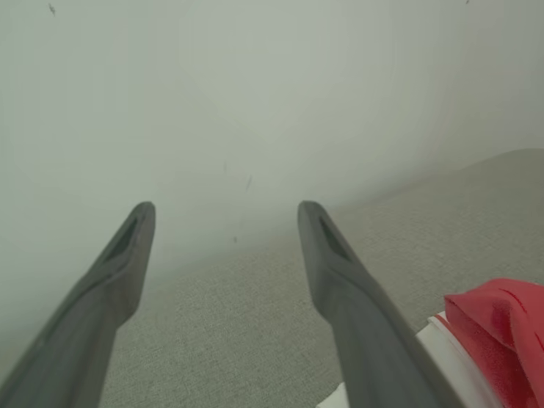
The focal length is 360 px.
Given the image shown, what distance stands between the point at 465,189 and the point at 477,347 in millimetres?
344

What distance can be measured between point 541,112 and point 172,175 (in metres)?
0.81

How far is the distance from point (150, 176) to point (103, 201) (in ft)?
0.21

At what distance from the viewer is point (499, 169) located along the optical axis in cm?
57.9

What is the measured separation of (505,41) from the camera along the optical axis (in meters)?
0.66

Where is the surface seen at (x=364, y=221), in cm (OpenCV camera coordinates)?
(10.9, 2.2, 44.8)

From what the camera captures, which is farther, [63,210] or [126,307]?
[63,210]

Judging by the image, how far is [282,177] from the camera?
0.53m

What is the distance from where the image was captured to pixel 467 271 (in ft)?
1.19

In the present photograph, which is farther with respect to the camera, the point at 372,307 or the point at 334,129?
the point at 334,129

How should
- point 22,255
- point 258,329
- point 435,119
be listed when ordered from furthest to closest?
point 435,119 → point 22,255 → point 258,329

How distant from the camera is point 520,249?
396mm

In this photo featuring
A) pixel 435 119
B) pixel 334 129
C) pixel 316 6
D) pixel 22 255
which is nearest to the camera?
pixel 22 255

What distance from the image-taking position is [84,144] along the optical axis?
0.36 meters

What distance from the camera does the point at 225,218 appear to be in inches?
19.93

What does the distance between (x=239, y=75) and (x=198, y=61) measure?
5.5 centimetres

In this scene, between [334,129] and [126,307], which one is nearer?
[126,307]

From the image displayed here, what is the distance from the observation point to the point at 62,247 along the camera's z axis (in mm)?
397

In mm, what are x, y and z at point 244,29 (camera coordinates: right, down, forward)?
(-32, -202, 411)

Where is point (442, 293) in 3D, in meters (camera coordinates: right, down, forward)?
(0.149, 0.079, 0.335)

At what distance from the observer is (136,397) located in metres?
0.24

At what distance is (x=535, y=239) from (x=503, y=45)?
1.384 ft

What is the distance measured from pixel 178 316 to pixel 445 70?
57.2 cm
